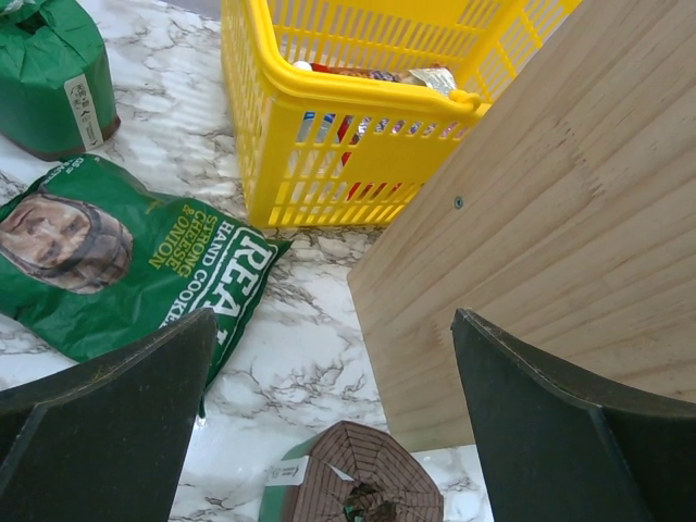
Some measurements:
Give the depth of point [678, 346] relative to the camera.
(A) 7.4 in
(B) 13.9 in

A

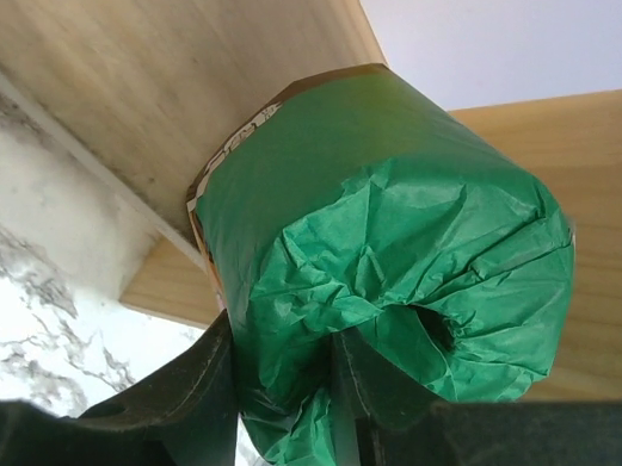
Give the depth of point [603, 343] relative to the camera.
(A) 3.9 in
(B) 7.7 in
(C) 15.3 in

B

